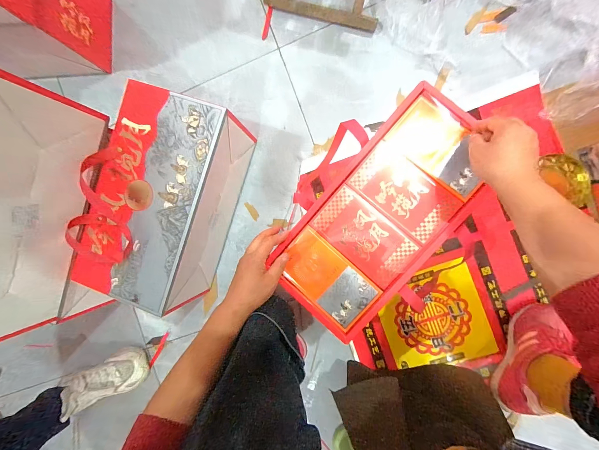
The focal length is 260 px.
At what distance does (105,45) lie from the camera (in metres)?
0.69

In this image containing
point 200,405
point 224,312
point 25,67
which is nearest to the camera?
point 200,405

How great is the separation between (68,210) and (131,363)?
1.413ft

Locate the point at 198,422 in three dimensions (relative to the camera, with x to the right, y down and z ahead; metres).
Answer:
(-0.111, 0.216, 0.285)

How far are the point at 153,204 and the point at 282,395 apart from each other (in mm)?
387

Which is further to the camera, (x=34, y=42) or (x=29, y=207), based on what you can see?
(x=34, y=42)

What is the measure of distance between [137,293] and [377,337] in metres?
0.52

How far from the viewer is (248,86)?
64.4 centimetres

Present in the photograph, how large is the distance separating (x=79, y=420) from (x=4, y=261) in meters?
0.63

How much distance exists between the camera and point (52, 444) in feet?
2.31

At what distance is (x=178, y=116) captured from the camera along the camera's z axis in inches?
18.64

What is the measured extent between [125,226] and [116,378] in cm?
43.2

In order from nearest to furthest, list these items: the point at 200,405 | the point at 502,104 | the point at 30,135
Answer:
the point at 200,405, the point at 30,135, the point at 502,104

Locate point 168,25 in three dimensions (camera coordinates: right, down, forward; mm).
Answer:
(-362, -553, 720)

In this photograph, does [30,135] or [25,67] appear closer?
[30,135]

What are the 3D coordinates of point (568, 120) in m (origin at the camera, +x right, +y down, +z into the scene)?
(0.597, -0.233, 0.578)

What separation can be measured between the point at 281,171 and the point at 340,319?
0.38 metres

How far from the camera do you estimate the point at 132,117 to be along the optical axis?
48.9 cm

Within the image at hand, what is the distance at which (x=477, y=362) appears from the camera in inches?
23.46

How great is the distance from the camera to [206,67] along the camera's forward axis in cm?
67.5

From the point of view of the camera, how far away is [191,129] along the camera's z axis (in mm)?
470

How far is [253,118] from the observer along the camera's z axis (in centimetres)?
63.9
